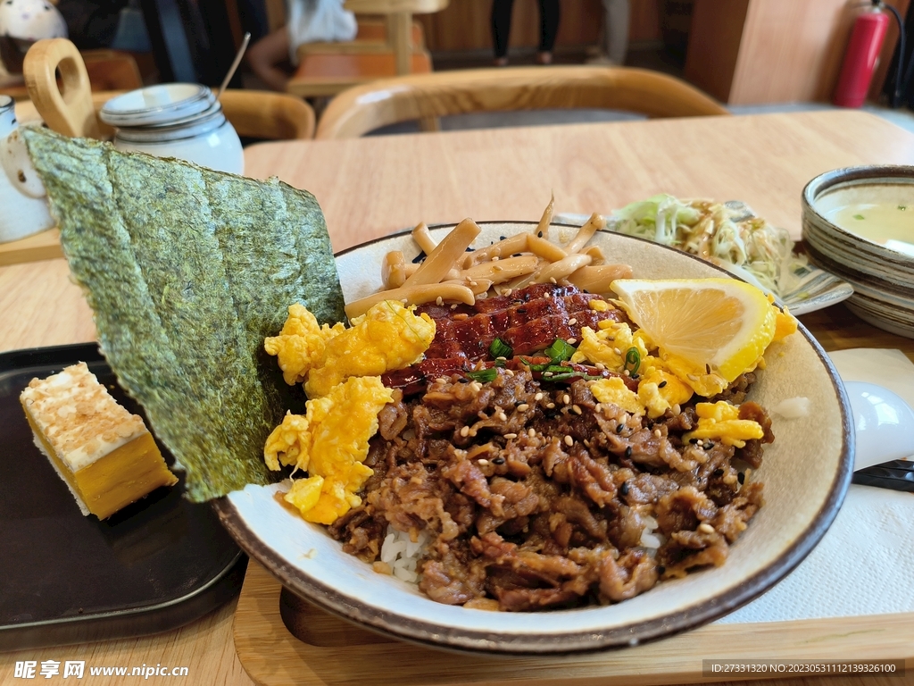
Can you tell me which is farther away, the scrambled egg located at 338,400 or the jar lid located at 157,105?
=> The jar lid
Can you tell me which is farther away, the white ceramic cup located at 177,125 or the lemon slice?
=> The white ceramic cup
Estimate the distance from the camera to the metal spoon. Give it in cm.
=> About 41.4 centimetres
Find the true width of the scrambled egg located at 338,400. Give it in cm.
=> About 4.6 centimetres
